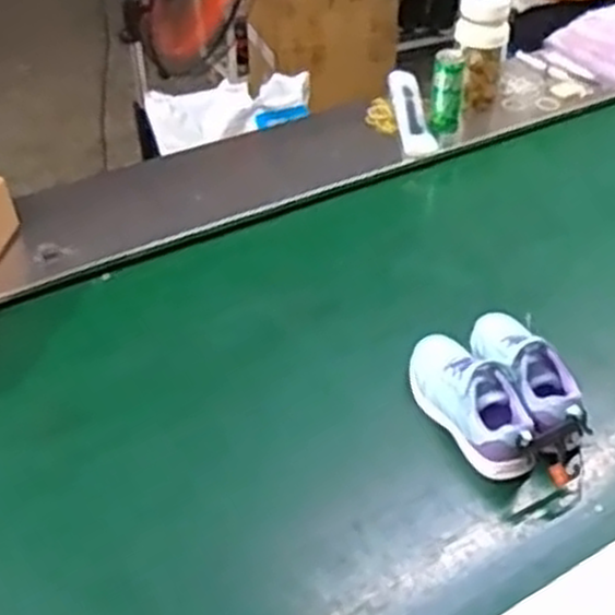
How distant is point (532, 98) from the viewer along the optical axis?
66.55 inches

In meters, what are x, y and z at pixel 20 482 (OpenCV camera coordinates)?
(-0.330, 0.202, 1.027)

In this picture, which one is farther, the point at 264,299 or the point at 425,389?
the point at 264,299

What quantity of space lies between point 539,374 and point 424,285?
30.5cm

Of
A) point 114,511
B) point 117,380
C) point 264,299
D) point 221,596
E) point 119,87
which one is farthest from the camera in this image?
point 119,87

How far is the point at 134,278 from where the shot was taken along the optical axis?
52.03 inches

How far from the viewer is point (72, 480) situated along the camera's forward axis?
3.370 ft

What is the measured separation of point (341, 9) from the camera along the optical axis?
2556 mm

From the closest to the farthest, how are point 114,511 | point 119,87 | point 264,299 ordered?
1. point 114,511
2. point 264,299
3. point 119,87

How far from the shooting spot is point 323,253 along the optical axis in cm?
135.3

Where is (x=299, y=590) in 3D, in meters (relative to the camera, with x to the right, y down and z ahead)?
(-0.008, 0.297, 0.908)

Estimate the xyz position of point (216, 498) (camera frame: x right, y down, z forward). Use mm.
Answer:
(-104, 220, 1004)

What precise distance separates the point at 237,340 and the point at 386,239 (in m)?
0.341

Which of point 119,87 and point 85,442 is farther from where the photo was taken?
point 119,87

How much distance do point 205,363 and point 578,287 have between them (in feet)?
1.817

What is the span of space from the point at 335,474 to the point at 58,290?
529 millimetres

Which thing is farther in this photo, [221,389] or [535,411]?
[221,389]

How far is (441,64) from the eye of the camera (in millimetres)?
1508

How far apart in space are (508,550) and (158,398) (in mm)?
472

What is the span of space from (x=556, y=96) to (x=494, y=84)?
5.28 inches

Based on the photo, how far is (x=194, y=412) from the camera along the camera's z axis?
109.9 cm

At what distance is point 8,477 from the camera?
1030 millimetres

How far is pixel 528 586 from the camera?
86.2 centimetres
